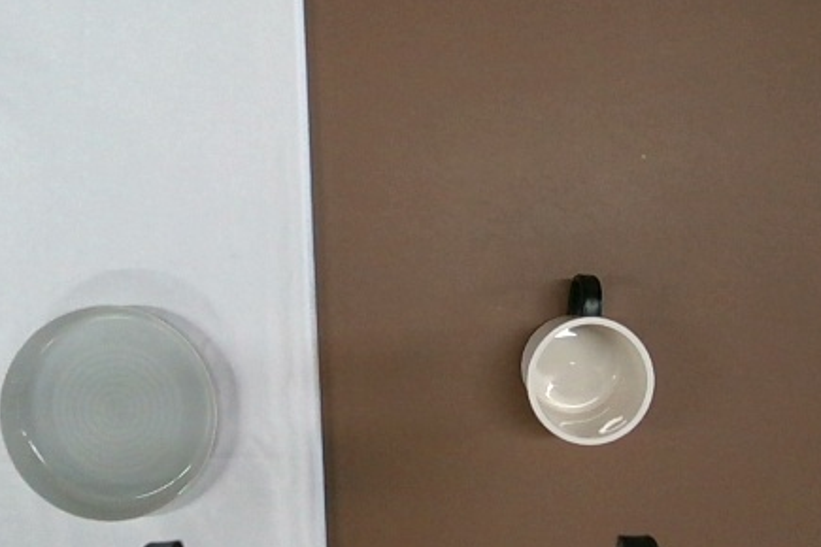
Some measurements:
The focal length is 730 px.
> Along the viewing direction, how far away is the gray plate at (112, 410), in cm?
62.6 cm.
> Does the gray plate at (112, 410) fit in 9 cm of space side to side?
no
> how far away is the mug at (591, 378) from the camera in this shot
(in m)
Approximately 0.620 m.
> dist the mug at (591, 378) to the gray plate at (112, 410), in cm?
Approximately 41.2 cm.
